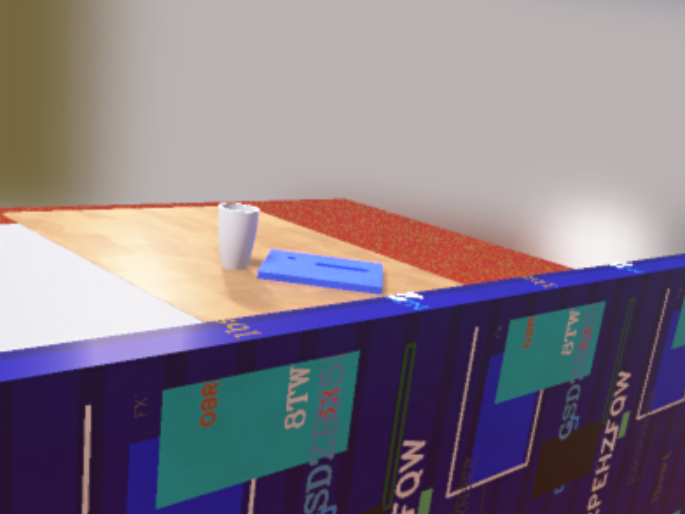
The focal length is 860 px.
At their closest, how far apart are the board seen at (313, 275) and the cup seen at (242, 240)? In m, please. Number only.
0.015
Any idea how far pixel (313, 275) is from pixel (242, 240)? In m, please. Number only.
0.088
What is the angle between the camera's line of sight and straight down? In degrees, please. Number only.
77
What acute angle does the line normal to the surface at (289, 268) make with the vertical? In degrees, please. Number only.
2
